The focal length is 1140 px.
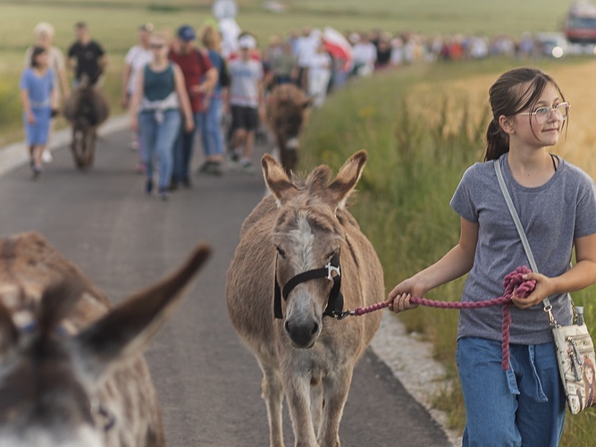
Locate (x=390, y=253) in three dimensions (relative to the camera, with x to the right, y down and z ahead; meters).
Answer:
(0.84, 0.27, 10.21)

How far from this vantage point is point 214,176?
1904cm

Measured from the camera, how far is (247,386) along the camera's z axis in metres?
7.90

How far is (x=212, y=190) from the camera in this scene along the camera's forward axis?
17.3 m

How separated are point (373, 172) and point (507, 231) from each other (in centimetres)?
778

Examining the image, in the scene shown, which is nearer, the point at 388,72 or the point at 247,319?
the point at 247,319

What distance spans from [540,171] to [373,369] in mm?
3831

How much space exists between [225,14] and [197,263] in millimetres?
30315

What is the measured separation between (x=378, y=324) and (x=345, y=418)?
0.84m

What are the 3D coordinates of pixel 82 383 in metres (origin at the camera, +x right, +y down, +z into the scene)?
(-0.47, 0.35, 2.49)

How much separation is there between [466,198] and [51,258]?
2.10 metres

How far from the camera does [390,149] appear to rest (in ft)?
42.8

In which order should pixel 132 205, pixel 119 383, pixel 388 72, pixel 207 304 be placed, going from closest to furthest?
pixel 119 383
pixel 207 304
pixel 132 205
pixel 388 72

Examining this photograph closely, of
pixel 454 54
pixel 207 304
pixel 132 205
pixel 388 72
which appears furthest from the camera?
pixel 454 54

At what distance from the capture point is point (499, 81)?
485 cm

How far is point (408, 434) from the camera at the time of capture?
6.84 metres

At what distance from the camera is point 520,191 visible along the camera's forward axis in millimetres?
4729

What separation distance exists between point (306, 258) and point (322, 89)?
2294 centimetres

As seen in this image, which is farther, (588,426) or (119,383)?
(588,426)

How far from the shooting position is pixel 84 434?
2430 mm

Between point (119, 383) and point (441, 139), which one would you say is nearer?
point (119, 383)

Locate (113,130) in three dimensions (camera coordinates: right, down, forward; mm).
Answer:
(-4441, -2253, 27433)

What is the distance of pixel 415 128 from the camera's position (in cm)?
1250
